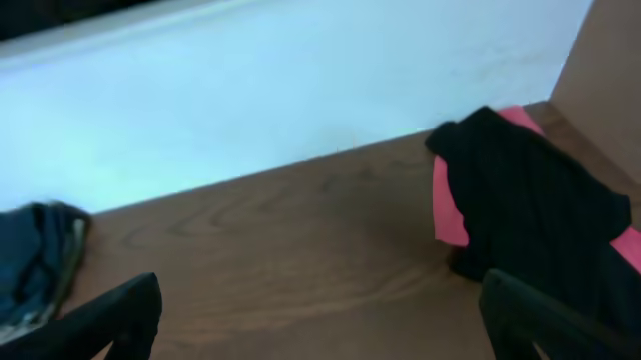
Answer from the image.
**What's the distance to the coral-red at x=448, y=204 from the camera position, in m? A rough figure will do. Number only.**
0.61

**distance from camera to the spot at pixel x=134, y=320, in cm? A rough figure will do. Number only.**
9

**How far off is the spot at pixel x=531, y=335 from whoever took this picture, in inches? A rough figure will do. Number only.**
3

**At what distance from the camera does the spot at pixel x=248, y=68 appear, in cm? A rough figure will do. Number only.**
55

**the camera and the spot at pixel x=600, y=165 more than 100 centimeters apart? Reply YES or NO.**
NO.

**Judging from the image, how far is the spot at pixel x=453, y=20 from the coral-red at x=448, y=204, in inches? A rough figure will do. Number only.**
13

